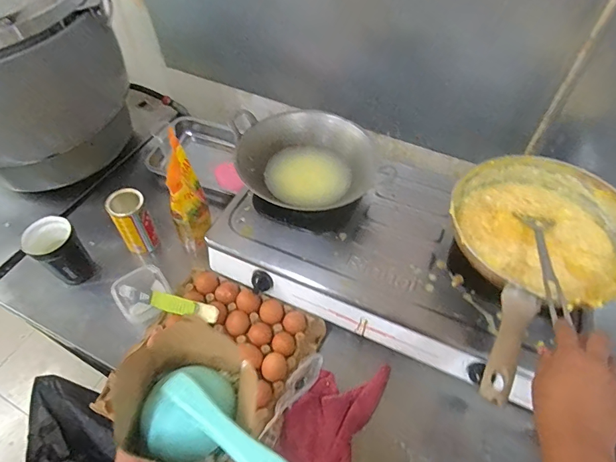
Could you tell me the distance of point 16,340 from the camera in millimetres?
1611

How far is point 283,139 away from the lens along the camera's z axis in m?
0.836

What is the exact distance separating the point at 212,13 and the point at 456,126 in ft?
2.647

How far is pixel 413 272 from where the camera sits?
0.725 meters

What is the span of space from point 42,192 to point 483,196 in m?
1.005

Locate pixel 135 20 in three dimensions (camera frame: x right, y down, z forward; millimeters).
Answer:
(-550, -668, 1255)

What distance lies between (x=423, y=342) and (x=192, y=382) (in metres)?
0.440

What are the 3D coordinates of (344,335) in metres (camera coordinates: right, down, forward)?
(0.073, 0.206, 0.778)

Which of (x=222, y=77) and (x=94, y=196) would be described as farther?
(x=222, y=77)

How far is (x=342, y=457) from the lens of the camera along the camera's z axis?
0.628 meters

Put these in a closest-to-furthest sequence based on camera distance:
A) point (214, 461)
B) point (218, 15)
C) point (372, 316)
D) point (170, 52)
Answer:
point (214, 461) → point (372, 316) → point (218, 15) → point (170, 52)

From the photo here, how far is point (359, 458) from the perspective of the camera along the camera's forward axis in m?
0.650

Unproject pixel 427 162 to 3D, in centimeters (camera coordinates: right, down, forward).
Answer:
(32.6, -18.8, 108.0)

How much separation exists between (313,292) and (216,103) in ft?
3.034

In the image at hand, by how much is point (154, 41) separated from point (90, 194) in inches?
24.78

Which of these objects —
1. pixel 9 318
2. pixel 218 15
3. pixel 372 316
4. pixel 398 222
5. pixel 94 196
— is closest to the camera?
pixel 372 316

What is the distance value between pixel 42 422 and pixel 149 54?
1.188 m

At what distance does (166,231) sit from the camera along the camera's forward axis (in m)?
1.040

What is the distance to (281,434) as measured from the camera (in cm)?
65.7

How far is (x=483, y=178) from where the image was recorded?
0.763m

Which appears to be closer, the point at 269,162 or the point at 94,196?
the point at 269,162

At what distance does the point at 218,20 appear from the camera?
122.1 cm

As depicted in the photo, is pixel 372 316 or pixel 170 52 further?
pixel 170 52
